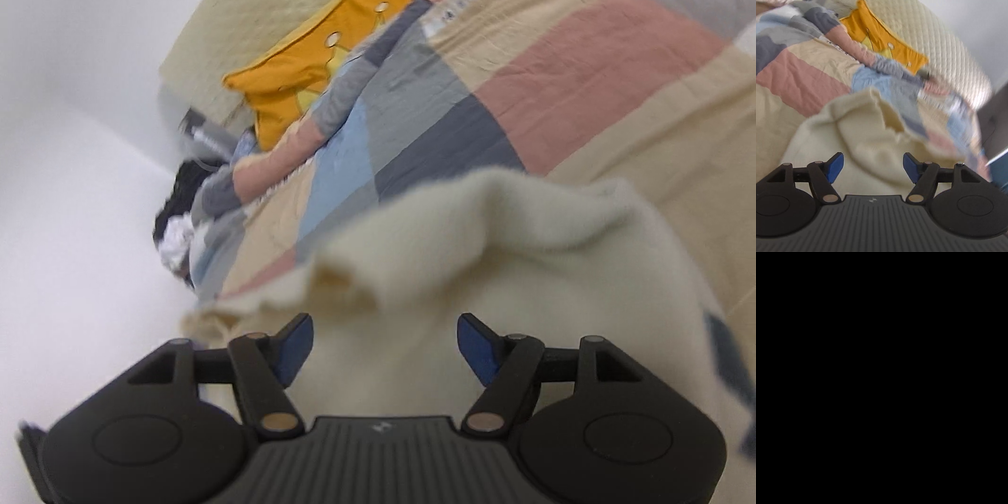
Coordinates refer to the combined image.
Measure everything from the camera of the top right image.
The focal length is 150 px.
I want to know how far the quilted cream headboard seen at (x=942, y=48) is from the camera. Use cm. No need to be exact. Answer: 96cm.
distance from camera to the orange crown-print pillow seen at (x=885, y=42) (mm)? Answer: 790mm.
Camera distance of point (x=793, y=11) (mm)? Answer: 390mm.
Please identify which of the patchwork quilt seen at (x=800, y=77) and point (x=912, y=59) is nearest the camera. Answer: The patchwork quilt seen at (x=800, y=77).
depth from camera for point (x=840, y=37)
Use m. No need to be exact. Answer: 0.50m.
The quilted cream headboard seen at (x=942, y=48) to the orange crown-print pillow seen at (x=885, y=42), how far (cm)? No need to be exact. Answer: 50cm.
